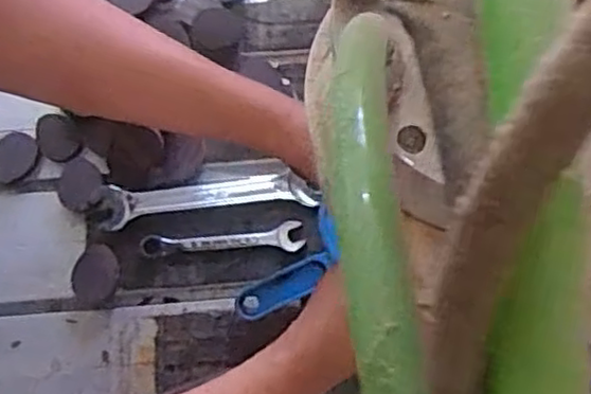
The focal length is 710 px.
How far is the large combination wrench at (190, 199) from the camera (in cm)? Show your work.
Opposite edges: (89, 210), (320, 193)
Real size across the line of sight ≈ 19.1 cm
Size in pixels = sqrt((320 - 89)^2 + (210 - 193)^2) = 232 px
Depth = focal length * real size / size in pixels = 710 * 19.1 / 232 = 58.5 cm
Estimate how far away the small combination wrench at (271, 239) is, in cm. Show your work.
Opposite edges: (140, 241), (305, 238)
Real size across the line of sight ≈ 13.5 cm
Size in pixels = sqrt((305 - 140)^2 + (241 - 238)^2) = 165 px
Depth = focal length * real size / size in pixels = 710 * 13.5 / 165 = 58.1 cm
